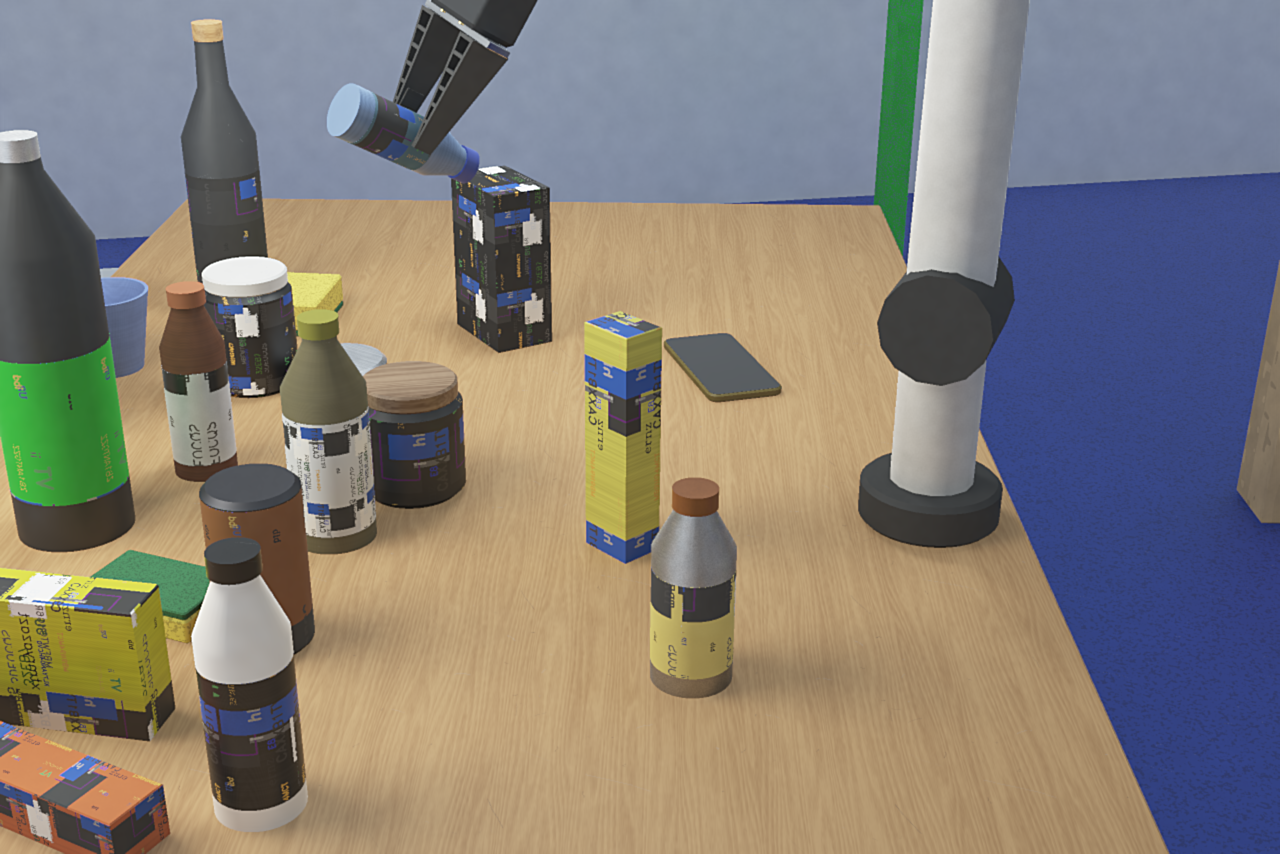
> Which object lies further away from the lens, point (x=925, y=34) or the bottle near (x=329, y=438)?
point (x=925, y=34)
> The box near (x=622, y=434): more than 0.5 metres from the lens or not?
Yes.
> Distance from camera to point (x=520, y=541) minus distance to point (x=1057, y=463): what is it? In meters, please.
-2.096
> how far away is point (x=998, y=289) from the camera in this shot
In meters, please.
1.154
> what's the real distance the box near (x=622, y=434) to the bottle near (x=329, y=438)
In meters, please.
0.216
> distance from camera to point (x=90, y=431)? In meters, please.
1.156
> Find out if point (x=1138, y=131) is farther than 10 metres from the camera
No.
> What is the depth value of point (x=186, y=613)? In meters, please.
1.057
